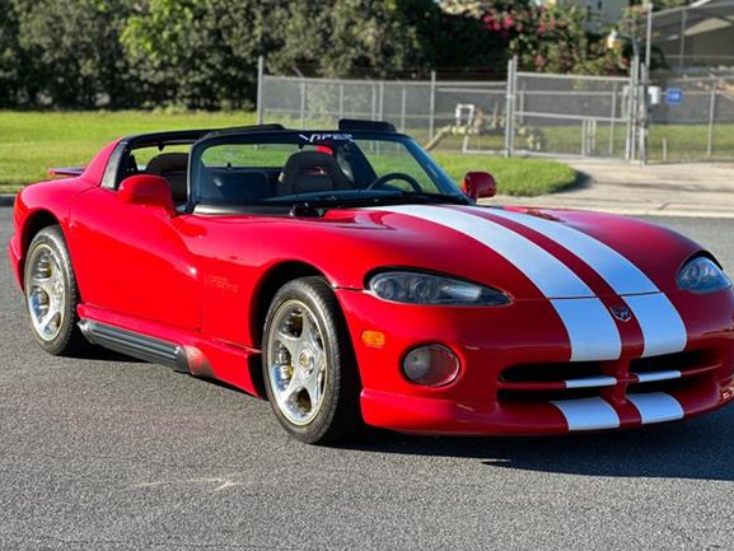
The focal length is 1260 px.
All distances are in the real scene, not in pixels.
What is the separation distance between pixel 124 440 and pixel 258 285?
852 mm

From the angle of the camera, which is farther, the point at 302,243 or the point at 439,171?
the point at 439,171

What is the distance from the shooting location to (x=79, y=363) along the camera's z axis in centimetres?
676

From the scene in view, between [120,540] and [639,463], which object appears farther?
[639,463]

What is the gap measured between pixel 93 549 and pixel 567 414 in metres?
1.85

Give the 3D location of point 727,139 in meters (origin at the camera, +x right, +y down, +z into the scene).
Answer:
(8.96, -3.39, 31.34)

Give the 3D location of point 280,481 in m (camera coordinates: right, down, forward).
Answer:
(-0.32, 0.76, 4.64)

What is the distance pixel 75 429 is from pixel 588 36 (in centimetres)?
4050

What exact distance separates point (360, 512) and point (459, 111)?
24024mm

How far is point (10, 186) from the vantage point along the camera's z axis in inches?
677

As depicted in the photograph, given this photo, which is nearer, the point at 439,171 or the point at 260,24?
the point at 439,171

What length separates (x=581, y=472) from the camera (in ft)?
15.7

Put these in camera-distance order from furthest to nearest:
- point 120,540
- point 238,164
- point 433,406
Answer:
point 238,164, point 433,406, point 120,540

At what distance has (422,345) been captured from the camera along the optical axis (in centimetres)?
472

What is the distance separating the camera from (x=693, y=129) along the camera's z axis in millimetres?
34800

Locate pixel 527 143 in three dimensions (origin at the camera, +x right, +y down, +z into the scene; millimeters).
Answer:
(3404, -2809, 26770)

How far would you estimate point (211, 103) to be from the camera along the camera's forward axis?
4328 centimetres

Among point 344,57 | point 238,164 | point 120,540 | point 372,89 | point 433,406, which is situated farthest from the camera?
point 344,57

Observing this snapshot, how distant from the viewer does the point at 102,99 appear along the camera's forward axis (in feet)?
151

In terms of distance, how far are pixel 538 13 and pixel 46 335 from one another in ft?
130

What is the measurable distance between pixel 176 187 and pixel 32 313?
1129mm

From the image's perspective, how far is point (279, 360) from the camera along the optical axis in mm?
5283

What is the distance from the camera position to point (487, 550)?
392 centimetres
